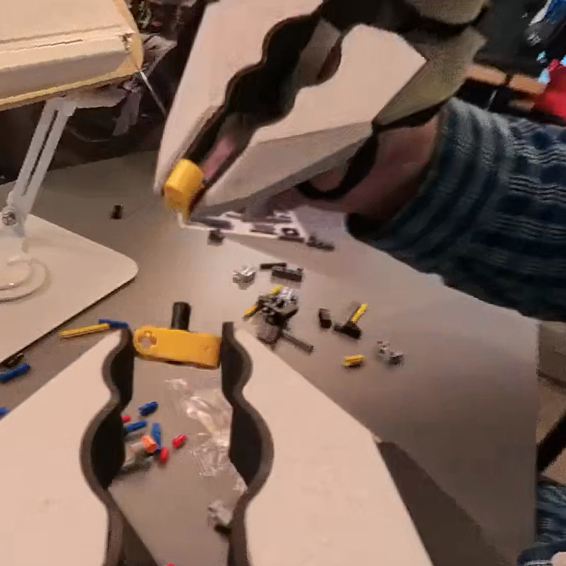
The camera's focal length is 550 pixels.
**Which is further off, the spot at (x=233, y=184) or the spot at (x=142, y=149)? Tell me briefly.**
The spot at (x=142, y=149), I'd say.

**What's the spatial distance between the spot at (x=162, y=292) and the spot at (x=233, y=184), in centimetres? No need to be exact. Answer in a sentence.**
They're about 34 cm apart.

**Estimate the distance between the camera and the spot at (x=243, y=129). Report lengths in centimetres. No need to be exact. Answer in a sentence.**
It's about 20 cm away.

**depth from camera for the spot at (x=162, y=292)
Report lengths in centimetres. No need to be exact. Answer in a sentence.**
It's roughly 49 cm from the lens.

